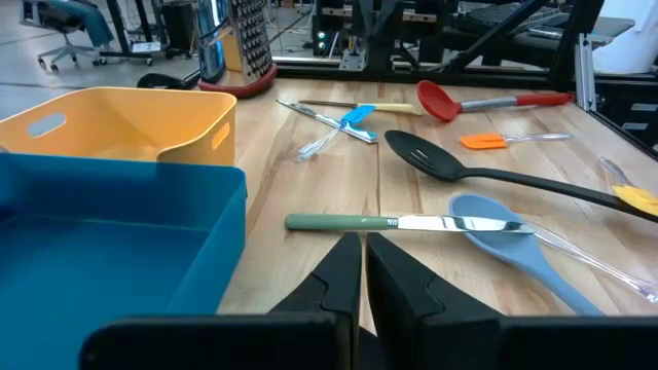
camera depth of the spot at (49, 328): 209mm
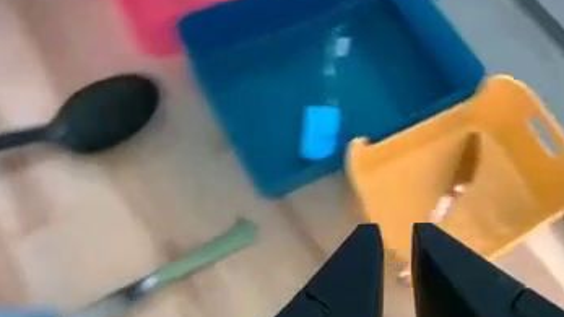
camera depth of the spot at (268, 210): 495mm
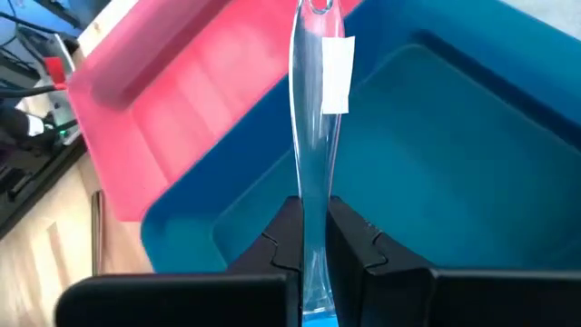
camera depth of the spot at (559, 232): 166mm
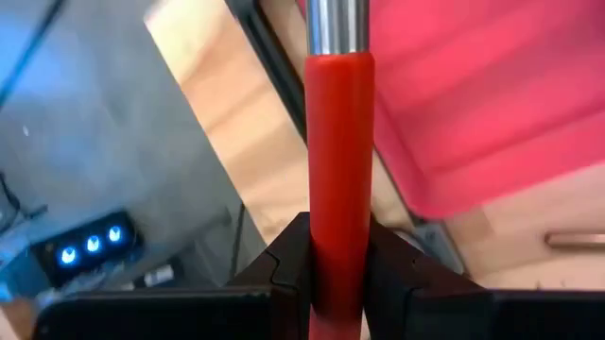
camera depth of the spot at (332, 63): 65mm
